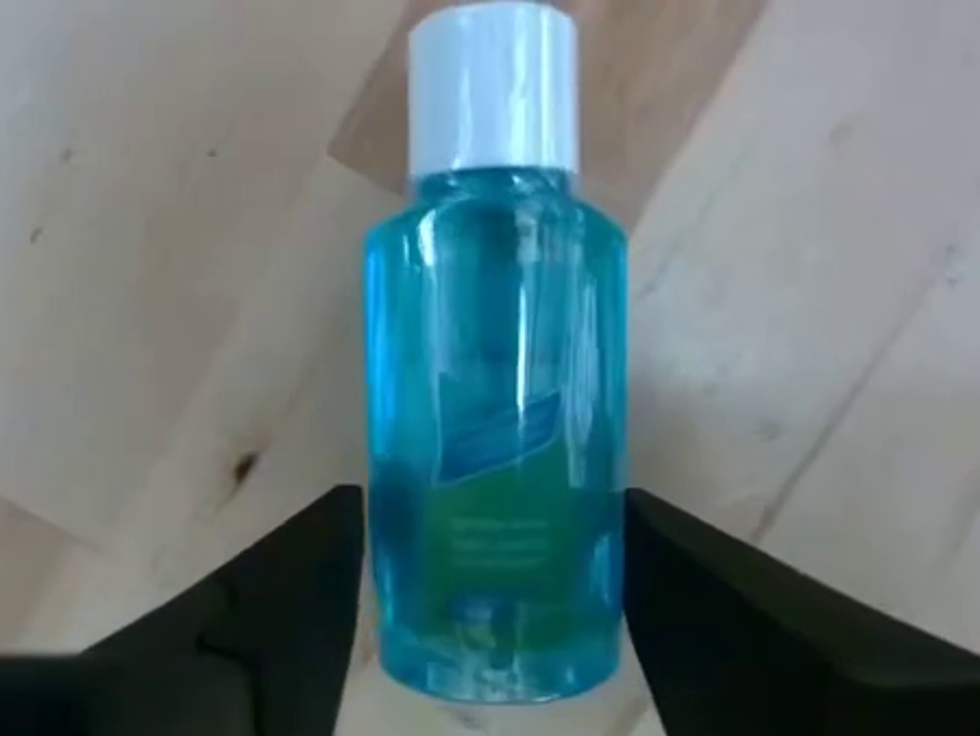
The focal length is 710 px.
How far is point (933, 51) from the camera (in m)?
0.102
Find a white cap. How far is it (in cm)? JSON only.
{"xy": [495, 99], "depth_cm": 8.3}
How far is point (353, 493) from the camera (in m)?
0.103
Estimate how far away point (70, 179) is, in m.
0.108
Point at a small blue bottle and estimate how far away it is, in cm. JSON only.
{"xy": [495, 262], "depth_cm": 8.3}
